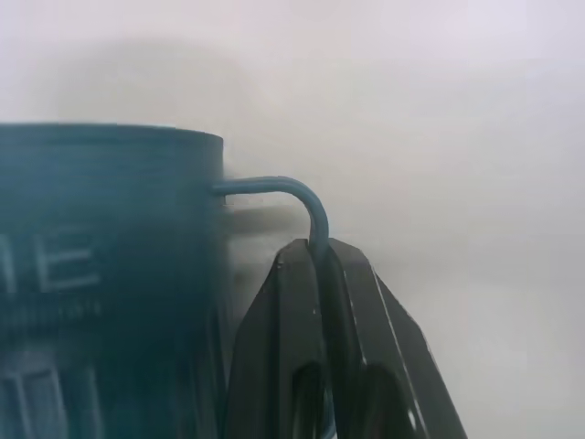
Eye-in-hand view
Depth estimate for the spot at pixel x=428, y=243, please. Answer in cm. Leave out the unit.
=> 11.0
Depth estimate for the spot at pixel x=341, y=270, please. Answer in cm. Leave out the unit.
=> 7.4
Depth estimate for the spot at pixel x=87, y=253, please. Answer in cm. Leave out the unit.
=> 6.4
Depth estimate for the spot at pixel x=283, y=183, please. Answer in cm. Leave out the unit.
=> 9.2
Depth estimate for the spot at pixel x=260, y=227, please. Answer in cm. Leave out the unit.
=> 10.9
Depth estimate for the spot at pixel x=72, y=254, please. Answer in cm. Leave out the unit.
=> 6.3
